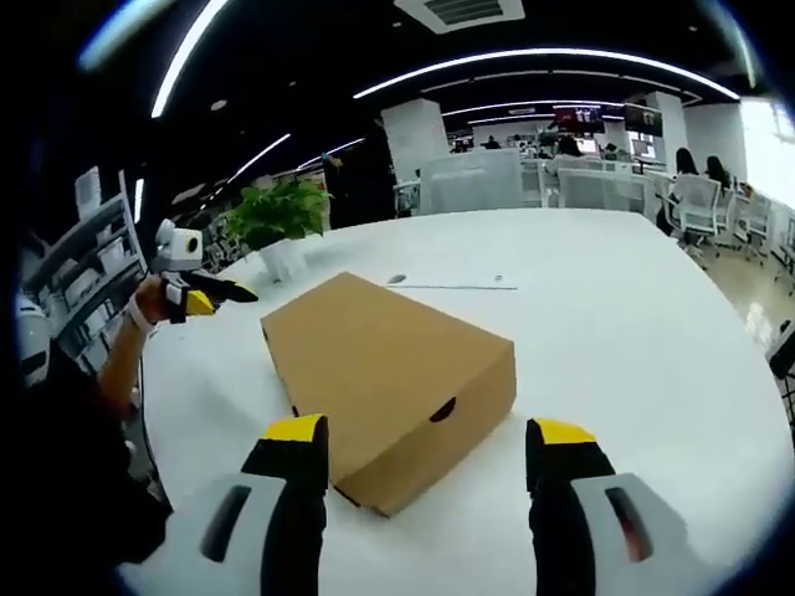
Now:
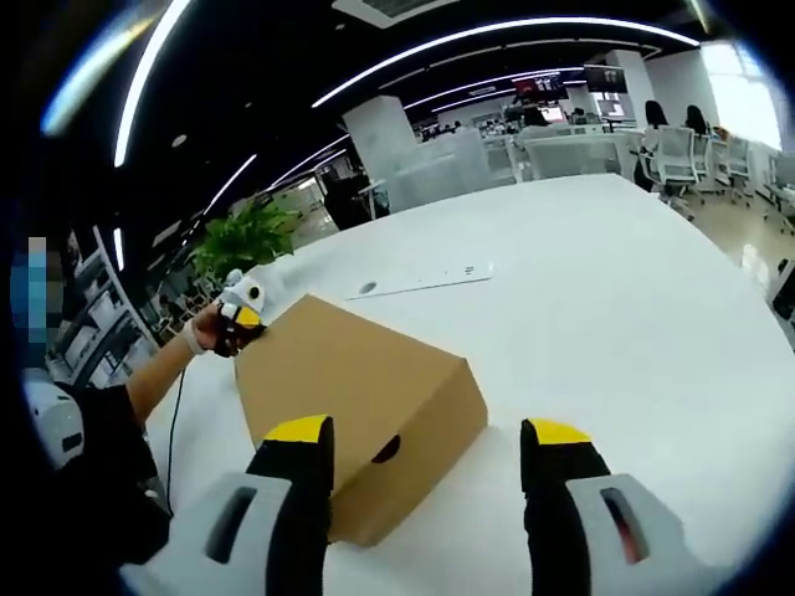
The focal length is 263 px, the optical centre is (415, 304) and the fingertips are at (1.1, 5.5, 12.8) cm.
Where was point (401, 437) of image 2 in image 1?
[457, 399]
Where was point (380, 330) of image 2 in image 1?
[428, 311]
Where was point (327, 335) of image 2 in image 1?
[372, 310]
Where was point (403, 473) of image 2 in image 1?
[446, 438]
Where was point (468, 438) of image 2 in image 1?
[499, 418]
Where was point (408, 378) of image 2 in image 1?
[461, 352]
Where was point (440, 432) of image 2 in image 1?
[482, 404]
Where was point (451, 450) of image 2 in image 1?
[486, 423]
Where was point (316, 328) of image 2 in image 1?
[357, 302]
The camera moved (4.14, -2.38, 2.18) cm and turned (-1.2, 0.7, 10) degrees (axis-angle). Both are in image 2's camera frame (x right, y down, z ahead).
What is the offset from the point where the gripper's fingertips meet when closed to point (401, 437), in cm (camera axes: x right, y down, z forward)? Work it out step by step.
Same point in image 1: (457, 399)
Lens distortion: small
With the camera's turn undone = (457, 399) rotated by (1.2, -0.7, -10) degrees = (469, 384)
Parallax in x = 469 - 401 = 68 px
Pixels from centre = 469 - 415 = 54 px
Depth = (focal length * move right - pixels from centre * move ahead) / parallax = (263 * 4.14 - 54 * 2.18) / 68 = (1088.82 - 117.72) / 68 = 971.1 / 68 = 14.3 cm
Right of the camera ≈ -0.8 cm
Down from the camera ≈ 8.0 cm
From the fingertips = (right, down, depth) - fingertips = (-0.8, 8.0, 14.3) - (1.1, 5.5, 12.8) = (-1.9, 2.5, 1.5) cm
Is that point where the fingertips would close? no
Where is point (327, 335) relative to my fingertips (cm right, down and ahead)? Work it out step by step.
Same point in image 1: (372, 310)
Lens distortion: too large to triangulate
Depth by eye ≈ 25.0 cm
Right of the camera ≈ -8.8 cm
Down from the camera ≈ 3.1 cm
From the fingertips = (right, down, depth) - fingertips = (-8.8, 3.1, 25.0) - (1.1, 5.5, 12.8) = (-9.9, -2.4, 12.2) cm
Is that point where the fingertips would close? no
